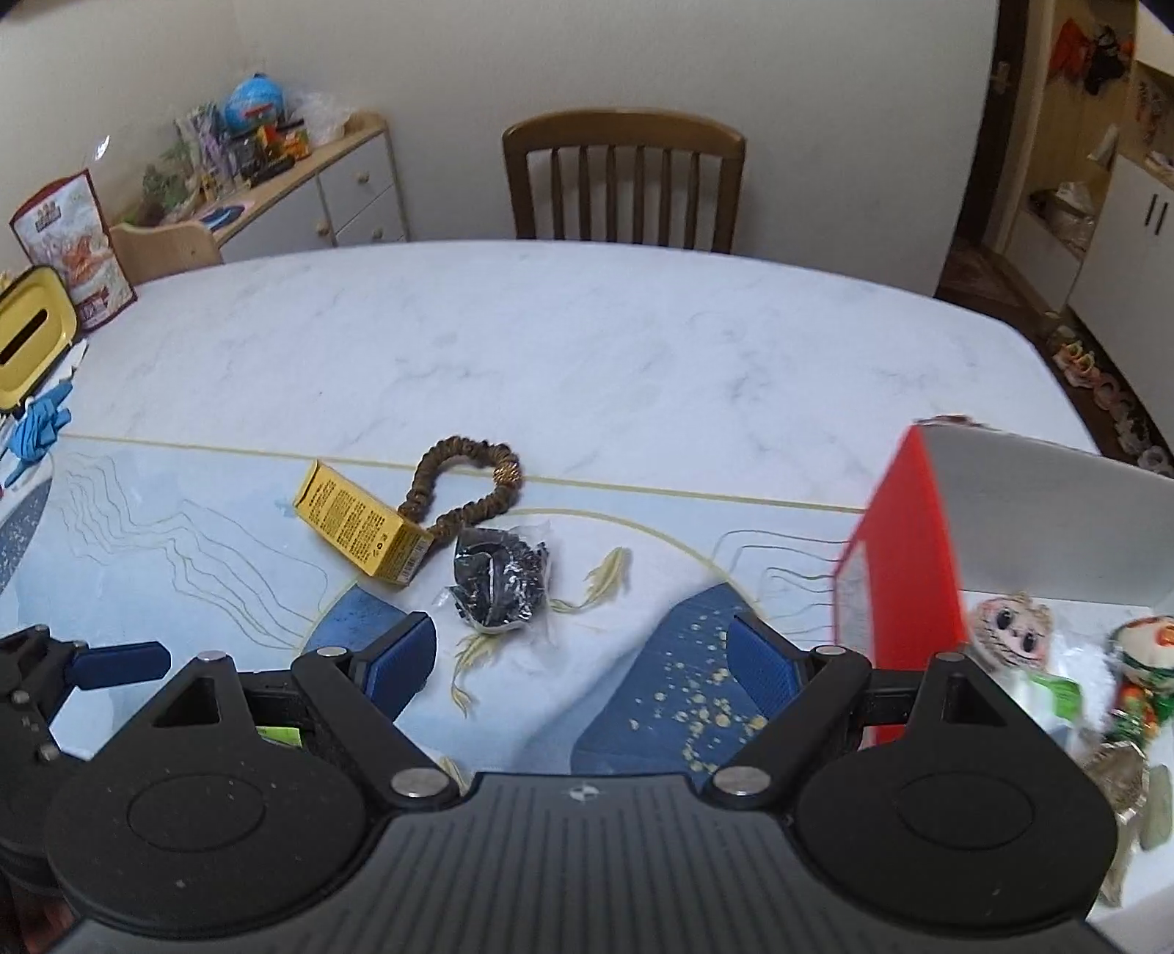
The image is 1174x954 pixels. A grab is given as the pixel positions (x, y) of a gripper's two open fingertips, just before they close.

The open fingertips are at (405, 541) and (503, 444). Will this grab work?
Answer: No

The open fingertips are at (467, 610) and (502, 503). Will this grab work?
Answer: No

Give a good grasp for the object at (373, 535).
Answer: [[334, 583], [440, 479]]

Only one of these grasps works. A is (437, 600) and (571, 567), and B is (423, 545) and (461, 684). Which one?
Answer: A

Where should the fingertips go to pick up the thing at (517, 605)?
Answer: [[440, 581], [572, 585]]

